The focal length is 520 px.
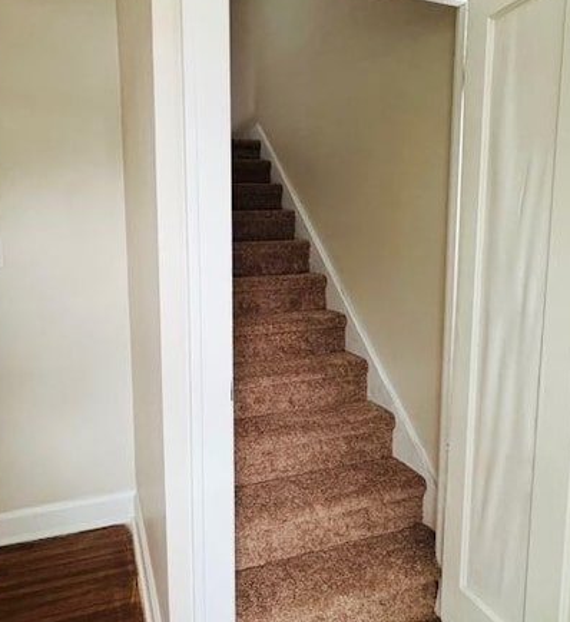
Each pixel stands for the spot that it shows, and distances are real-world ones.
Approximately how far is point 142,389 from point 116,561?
82 centimetres

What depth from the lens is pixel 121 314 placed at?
7.86 feet

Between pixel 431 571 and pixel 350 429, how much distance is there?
0.63m

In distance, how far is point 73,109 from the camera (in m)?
2.25

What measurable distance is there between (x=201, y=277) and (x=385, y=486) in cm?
125

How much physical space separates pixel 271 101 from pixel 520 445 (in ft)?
9.51

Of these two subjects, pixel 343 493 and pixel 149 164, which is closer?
pixel 149 164

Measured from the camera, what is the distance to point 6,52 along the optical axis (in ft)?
7.03

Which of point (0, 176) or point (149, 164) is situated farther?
point (0, 176)

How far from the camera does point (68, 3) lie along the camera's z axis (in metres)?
2.21

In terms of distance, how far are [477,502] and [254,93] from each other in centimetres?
328

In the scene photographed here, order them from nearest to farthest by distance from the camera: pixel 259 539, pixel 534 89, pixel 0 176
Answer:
pixel 534 89 < pixel 259 539 < pixel 0 176

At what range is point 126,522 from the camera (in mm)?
2453

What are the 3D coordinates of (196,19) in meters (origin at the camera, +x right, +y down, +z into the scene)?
(-0.20, -0.67, 1.23)

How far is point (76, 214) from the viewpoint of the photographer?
7.49 feet

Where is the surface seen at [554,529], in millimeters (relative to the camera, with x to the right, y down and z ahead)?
(673, 547, 1272)

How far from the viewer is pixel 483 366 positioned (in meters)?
1.53

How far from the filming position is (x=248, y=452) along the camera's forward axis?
204 cm

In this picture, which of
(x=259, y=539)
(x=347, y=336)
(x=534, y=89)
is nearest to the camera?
(x=534, y=89)

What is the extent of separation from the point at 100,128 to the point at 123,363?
1.05 m

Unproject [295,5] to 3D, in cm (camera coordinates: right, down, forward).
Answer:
(6, -177, 313)

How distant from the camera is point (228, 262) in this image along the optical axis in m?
1.31

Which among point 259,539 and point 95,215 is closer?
point 259,539
